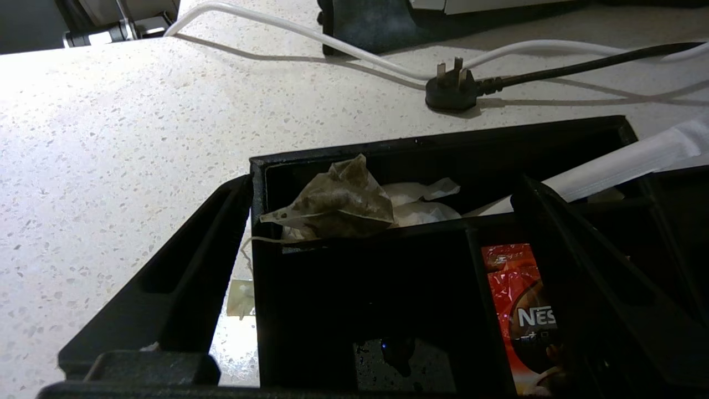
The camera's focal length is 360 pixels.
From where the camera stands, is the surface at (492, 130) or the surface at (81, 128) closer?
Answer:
surface at (492, 130)
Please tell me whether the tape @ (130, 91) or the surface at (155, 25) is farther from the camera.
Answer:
No tape visible
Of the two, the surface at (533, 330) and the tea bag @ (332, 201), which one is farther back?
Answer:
surface at (533, 330)
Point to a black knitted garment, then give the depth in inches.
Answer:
No black knitted garment visible
